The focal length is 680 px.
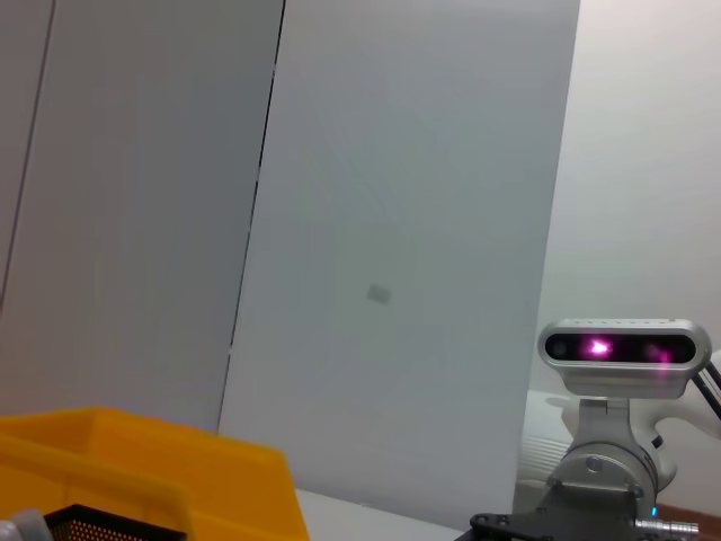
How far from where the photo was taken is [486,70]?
36.02 inches

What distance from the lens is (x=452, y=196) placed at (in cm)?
90.9

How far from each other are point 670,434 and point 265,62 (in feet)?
8.20

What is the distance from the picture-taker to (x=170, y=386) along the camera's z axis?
32.74 inches

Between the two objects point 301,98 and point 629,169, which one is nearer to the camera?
point 301,98

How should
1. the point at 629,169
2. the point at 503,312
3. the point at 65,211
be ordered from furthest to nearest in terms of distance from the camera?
the point at 629,169 → the point at 503,312 → the point at 65,211

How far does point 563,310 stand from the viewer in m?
2.77

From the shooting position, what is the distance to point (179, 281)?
820 mm

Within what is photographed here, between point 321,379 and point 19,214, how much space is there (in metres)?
0.46

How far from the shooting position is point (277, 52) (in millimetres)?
989

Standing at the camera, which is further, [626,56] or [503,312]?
[626,56]

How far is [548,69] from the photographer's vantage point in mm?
896

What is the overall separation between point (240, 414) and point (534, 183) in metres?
0.50

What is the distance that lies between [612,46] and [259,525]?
2.65 metres

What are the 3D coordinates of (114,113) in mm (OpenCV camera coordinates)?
(-233, -158, 677)

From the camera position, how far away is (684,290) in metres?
2.60

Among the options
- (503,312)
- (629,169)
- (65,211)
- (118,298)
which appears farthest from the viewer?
(629,169)

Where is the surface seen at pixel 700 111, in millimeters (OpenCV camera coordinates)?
(1305, -614, 2608)

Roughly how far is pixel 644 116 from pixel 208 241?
2.27m

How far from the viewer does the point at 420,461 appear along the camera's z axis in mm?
887

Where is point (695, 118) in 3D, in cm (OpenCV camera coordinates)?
(128.9, -58.5, 260.9)

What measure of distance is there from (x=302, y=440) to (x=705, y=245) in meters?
2.18
